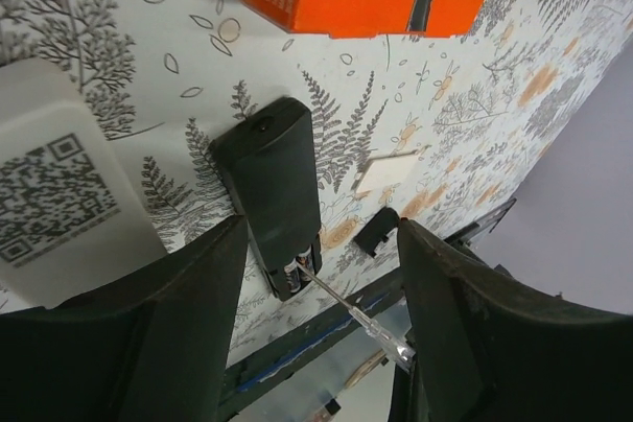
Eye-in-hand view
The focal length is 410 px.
**If the battery at (290,270) were pushed toward the left edge of the photo, would it get horizontally farther from the screwdriver at (398,351)?**
yes

**If the photo were read like a map with north at the top, which of the battery at (290,270) or the screwdriver at (398,351) would be further south?**
the screwdriver

**If the battery at (290,270) and the screwdriver at (398,351) traded places in a tray, with the screwdriver at (398,351) moving to where the battery at (290,270) is, which way in the image would the screwdriver at (398,351) move, right or left?**
left

